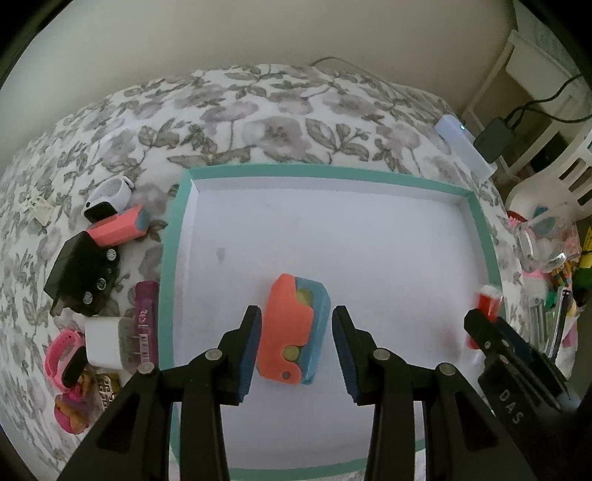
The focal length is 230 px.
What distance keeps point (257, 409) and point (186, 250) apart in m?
0.134

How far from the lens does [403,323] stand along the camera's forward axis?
16.7cm

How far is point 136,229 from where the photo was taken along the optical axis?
151mm

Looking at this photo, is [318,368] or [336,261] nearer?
[318,368]

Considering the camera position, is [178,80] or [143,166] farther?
[178,80]

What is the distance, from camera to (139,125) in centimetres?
22.2

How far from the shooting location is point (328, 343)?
157 mm

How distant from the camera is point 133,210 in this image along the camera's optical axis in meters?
0.153

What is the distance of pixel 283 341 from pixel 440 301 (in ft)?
0.481

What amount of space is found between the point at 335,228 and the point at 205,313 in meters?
0.124

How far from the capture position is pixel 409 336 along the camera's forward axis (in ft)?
0.535

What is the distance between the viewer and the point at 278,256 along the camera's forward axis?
0.176 metres

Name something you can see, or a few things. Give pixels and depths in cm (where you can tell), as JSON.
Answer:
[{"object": "black plug adapter", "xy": [494, 140]}, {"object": "white charger", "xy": [106, 342]}, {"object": "purple tube", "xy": [146, 318], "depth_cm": 14.3}]

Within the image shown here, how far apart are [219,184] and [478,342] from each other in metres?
0.241

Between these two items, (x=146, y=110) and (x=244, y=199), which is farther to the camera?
(x=146, y=110)

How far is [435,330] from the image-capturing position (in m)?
0.166

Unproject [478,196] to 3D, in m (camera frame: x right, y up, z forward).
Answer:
(0.255, 0.080, 0.233)

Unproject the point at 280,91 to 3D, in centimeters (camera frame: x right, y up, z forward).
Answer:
(-2.0, 22.4, 25.6)
